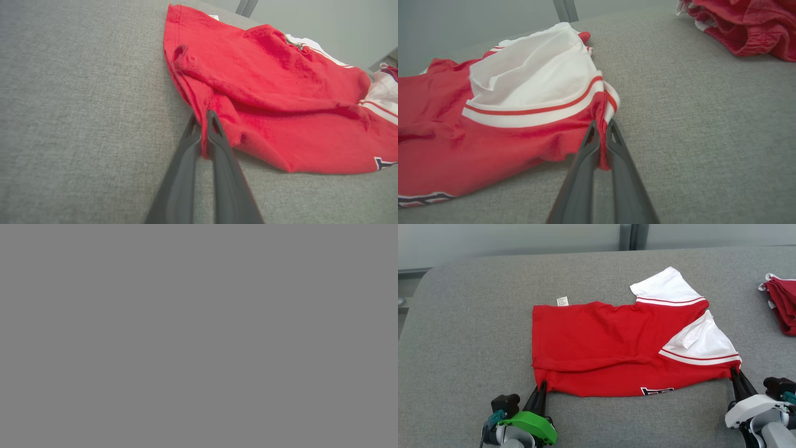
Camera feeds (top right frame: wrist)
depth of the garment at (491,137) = 132 millimetres
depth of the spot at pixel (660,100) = 145 millimetres
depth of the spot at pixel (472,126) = 137 millimetres
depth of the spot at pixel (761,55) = 162 millimetres
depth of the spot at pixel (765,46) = 143 millimetres
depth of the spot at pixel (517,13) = 578 millimetres
